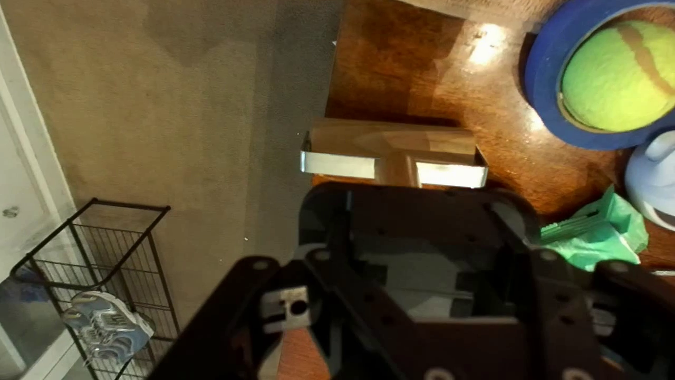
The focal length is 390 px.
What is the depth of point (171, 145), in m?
1.250
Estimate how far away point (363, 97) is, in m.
0.294
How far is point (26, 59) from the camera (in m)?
1.160
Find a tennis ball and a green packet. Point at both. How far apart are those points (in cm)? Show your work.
Tennis ball: at (619, 72), depth ≈ 21.3 cm
Green packet: at (601, 235), depth ≈ 29.0 cm
Difference in the image plane ≈ 10.7 cm
Depth difference = 29.0 − 21.3 = 7.7 cm
Straight-line distance = √(difference in the image plane² + depth difference²) = √(10.7² + 7.7²) = 13.2 cm
